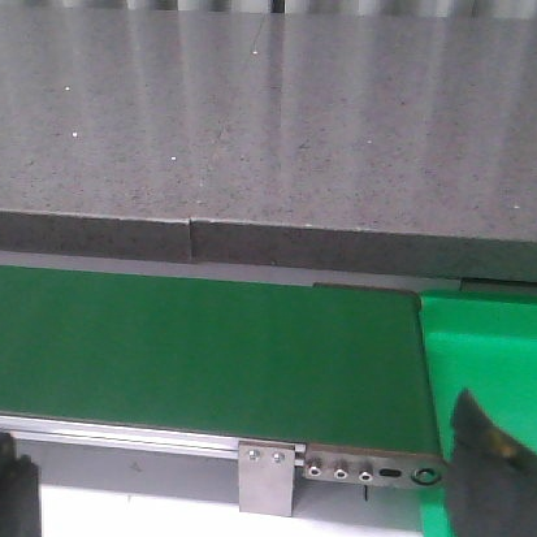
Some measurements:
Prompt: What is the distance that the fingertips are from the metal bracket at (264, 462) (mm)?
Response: approx. 273 mm

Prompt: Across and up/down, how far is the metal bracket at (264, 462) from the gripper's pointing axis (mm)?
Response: right by 19 mm; down by 155 mm

